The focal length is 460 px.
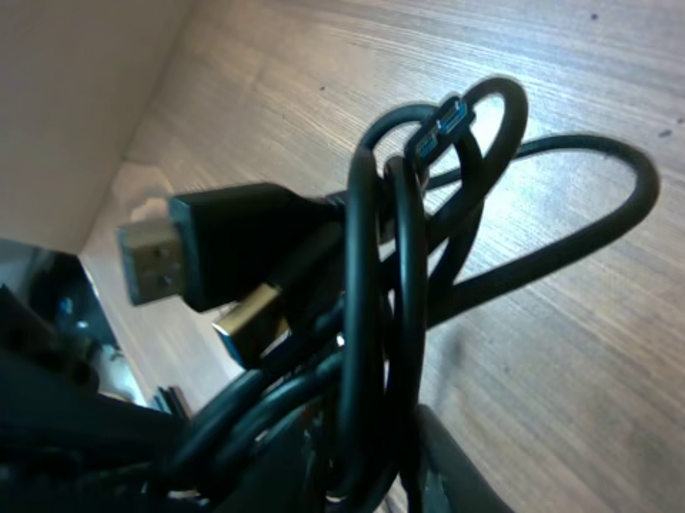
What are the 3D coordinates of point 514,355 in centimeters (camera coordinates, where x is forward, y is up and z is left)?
(31.6, -6.9, -12.0)

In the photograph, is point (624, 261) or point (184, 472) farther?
point (624, 261)

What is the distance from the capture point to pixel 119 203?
2.526 feet

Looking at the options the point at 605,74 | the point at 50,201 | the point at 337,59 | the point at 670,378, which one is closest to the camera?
the point at 670,378

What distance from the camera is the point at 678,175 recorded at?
0.882ft

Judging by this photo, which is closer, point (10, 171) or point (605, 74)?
point (605, 74)

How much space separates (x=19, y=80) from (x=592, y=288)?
0.765 m

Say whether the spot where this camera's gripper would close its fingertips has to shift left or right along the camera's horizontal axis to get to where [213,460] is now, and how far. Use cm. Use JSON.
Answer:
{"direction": "left", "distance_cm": 3.2}

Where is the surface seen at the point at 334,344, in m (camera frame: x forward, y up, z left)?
(0.100, -0.019, 0.001)

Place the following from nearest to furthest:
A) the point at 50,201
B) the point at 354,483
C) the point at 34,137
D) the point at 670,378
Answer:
1. the point at 354,483
2. the point at 670,378
3. the point at 34,137
4. the point at 50,201

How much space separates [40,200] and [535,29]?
75.9cm

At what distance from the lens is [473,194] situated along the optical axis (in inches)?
4.36

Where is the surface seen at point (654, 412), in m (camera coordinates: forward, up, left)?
(0.257, -0.091, -0.182)

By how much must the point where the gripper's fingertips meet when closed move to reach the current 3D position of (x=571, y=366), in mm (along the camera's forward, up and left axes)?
(196, -37, -143)

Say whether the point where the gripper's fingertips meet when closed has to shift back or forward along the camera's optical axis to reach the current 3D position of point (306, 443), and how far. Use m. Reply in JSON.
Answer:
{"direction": "back", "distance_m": 0.021}

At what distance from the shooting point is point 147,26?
71.1cm

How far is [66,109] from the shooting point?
0.713 metres

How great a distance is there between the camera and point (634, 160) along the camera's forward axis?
278 millimetres

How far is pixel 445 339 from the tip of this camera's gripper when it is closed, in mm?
269

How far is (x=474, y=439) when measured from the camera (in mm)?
324

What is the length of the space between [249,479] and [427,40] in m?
0.428

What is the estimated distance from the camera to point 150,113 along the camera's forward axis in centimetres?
75.4

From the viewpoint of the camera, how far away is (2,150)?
698 mm

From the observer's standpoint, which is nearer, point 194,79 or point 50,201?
point 194,79

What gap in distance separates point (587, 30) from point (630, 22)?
0.091ft

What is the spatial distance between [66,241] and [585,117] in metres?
0.821

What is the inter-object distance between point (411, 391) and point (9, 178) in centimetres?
83.0
